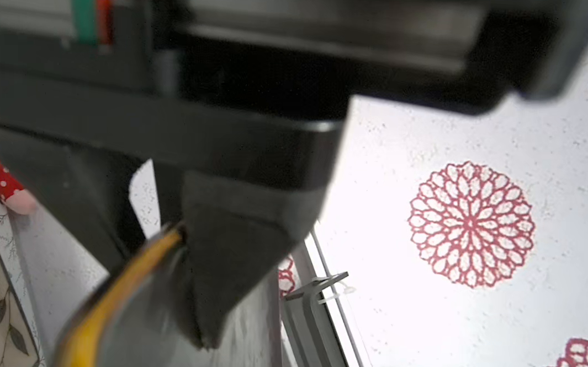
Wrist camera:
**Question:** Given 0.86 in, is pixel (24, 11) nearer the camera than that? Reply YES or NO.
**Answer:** NO.

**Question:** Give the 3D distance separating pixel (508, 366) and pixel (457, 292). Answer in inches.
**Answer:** 4.4 in.

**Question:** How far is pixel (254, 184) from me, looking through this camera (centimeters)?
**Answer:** 5.5 cm.

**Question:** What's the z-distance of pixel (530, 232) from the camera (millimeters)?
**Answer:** 615 mm.

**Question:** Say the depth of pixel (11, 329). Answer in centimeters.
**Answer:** 32.6 cm.

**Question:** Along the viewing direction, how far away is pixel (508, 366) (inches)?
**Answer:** 22.5 in.

